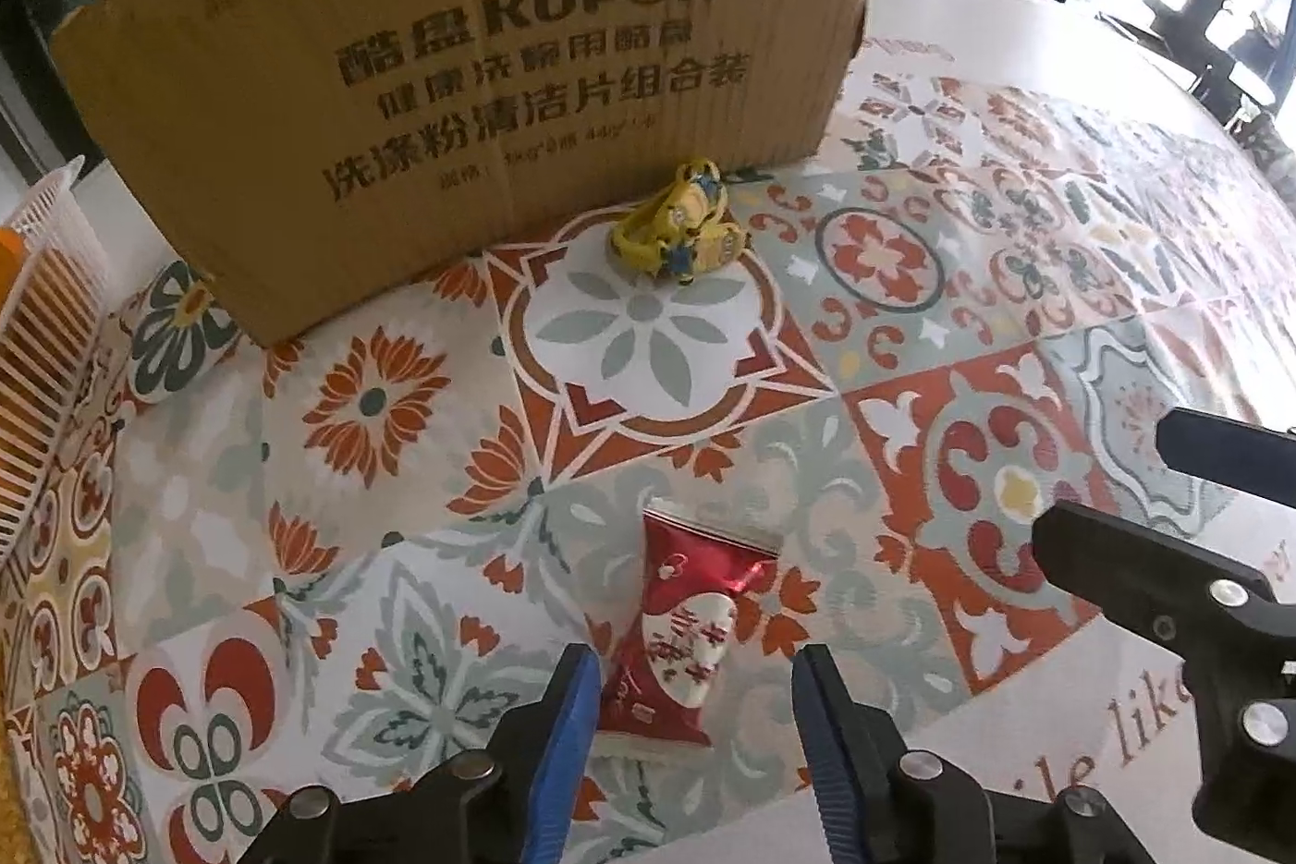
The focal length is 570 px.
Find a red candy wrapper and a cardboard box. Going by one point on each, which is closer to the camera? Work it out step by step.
Red candy wrapper: pixel (699, 569), depth ~ 13.3 cm
Cardboard box: pixel (339, 89), depth ~ 8.9 cm
Depths: 8.9 < 13.3
Answer: cardboard box
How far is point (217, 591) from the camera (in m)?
0.14
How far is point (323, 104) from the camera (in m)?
0.09
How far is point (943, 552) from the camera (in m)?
0.16
